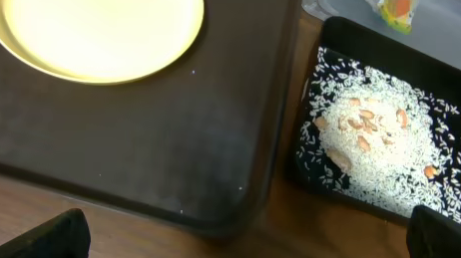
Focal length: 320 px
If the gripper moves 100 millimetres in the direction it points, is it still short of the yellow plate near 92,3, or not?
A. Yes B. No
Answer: A.
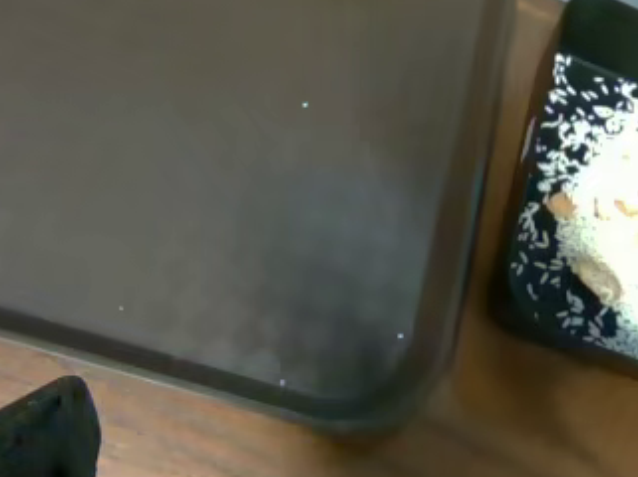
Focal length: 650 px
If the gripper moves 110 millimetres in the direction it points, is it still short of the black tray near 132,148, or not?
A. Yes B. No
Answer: A.
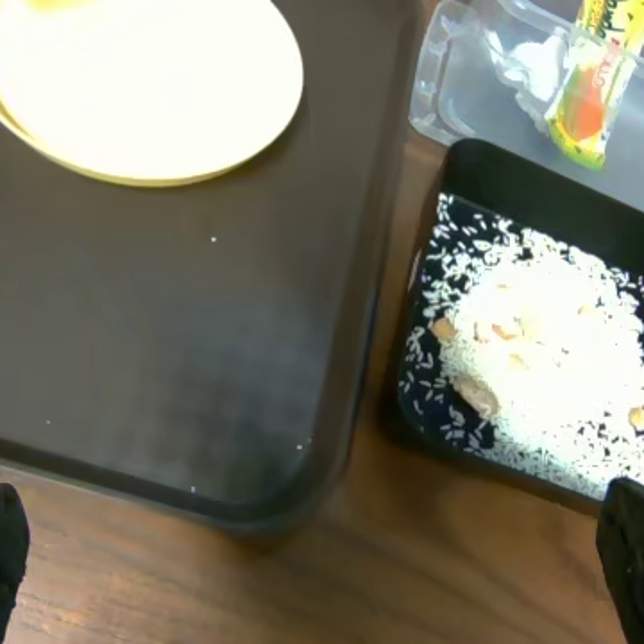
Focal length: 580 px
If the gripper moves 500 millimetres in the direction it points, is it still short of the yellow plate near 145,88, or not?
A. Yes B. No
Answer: B.
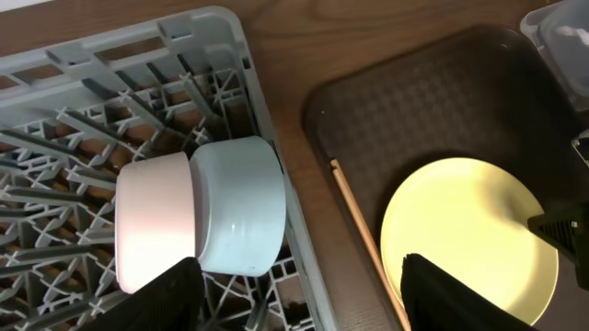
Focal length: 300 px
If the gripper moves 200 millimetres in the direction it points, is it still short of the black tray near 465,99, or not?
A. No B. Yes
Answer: B.
